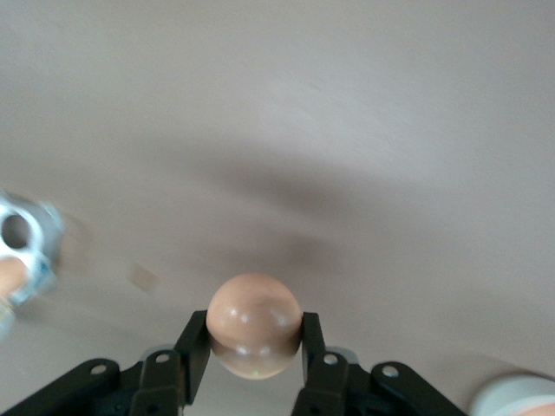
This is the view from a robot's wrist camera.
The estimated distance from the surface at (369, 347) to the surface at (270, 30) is 32 cm.
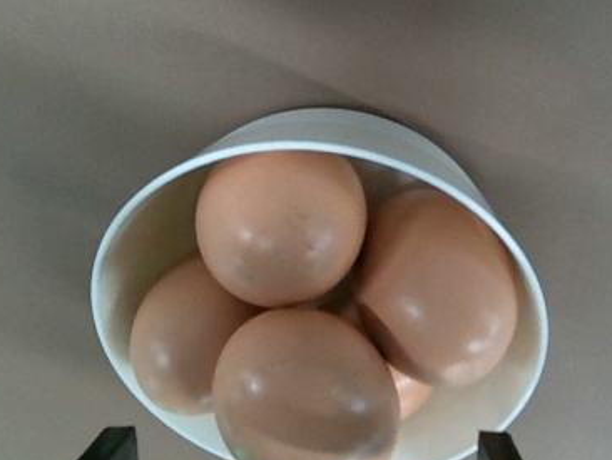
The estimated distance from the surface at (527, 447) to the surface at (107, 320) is 17 cm.
